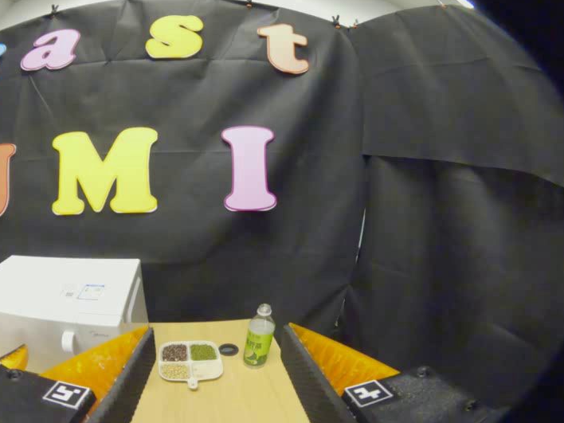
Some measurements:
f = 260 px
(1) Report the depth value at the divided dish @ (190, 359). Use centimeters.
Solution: 49.7 cm
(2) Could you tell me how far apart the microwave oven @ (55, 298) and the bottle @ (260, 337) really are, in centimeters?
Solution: 44.8 cm
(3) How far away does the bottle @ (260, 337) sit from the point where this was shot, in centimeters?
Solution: 49.8 cm
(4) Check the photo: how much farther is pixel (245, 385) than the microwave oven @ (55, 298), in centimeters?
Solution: 14.7 cm
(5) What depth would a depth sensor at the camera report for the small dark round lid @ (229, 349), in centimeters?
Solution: 57.4 cm
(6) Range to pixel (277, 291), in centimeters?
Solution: 90.3 cm
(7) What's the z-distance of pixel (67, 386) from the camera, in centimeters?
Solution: 4.3 cm
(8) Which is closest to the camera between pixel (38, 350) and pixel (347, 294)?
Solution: pixel (38, 350)
